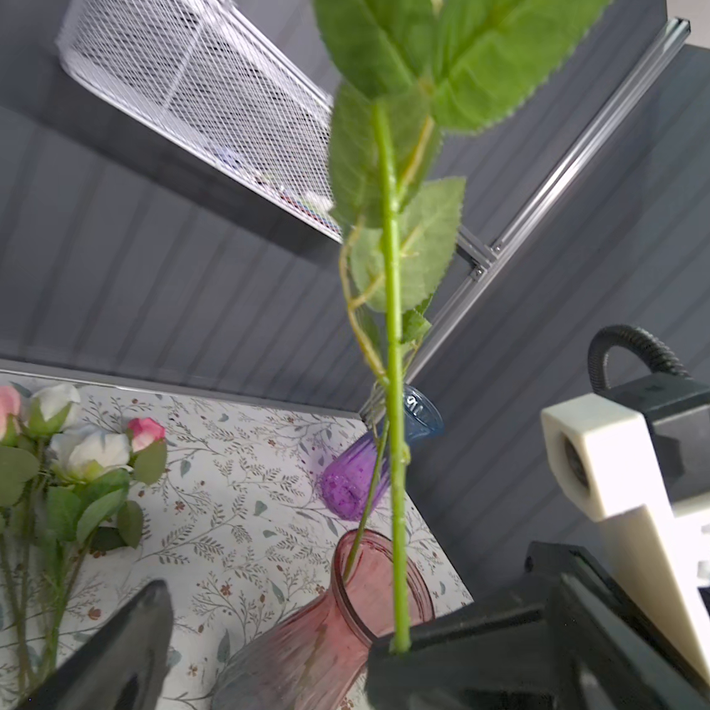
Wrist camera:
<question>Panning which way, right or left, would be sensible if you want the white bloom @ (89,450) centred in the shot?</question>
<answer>left</answer>
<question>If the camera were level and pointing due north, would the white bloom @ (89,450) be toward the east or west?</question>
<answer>west</answer>
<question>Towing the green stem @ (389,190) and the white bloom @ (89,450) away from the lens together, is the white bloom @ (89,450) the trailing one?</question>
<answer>no</answer>
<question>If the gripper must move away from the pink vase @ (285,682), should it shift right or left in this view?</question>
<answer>right</answer>
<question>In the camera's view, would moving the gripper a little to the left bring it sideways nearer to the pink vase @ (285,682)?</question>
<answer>yes</answer>
